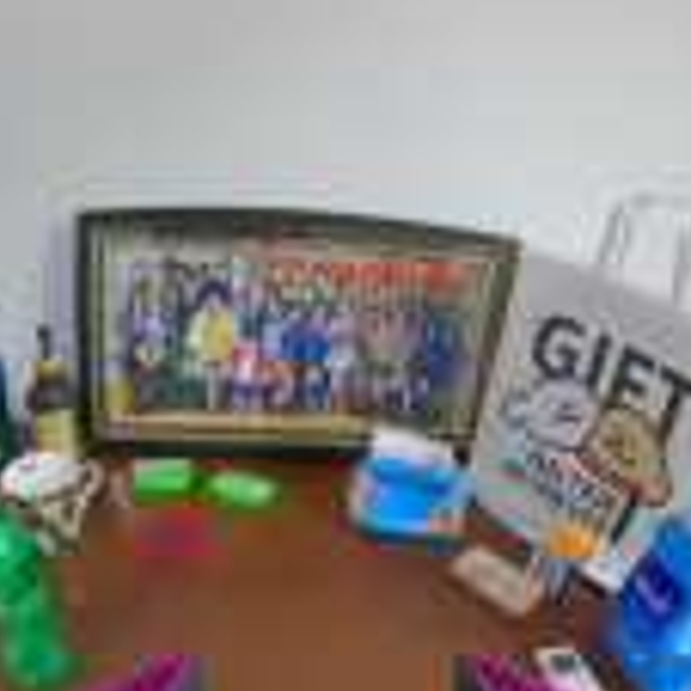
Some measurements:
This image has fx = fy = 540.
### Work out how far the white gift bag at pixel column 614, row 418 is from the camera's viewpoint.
Roughly 55.1 cm

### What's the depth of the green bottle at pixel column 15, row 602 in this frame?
Roughly 31.4 cm

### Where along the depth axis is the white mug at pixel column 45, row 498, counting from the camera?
Roughly 48.2 cm

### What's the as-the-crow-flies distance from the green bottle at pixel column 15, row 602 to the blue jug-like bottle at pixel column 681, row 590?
Roughly 58.2 cm

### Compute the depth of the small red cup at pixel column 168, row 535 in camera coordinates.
Roughly 58.2 cm

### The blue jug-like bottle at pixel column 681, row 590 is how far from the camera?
Roughly 39.1 cm

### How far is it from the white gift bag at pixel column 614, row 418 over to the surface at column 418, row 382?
Roughly 30.5 cm

